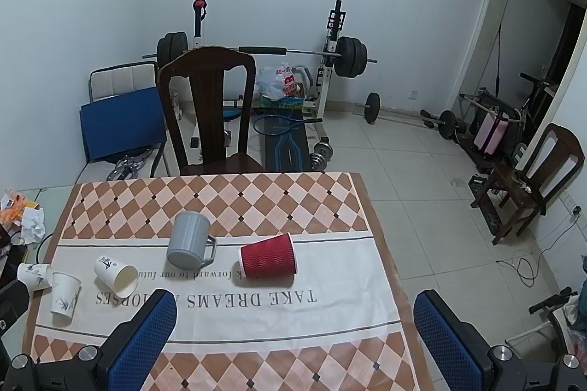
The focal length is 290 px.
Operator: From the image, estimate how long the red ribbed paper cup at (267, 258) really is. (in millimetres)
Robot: My estimate is 104 millimetres.
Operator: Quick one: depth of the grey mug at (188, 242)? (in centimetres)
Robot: Approximately 53.6 centimetres.
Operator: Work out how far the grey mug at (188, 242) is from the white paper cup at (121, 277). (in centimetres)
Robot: Approximately 16.1 centimetres.
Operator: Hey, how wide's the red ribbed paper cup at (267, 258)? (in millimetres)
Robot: About 74 millimetres across.
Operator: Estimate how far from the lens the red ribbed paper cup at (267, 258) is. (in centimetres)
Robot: The camera is 53.9 centimetres from the red ribbed paper cup at (267, 258).
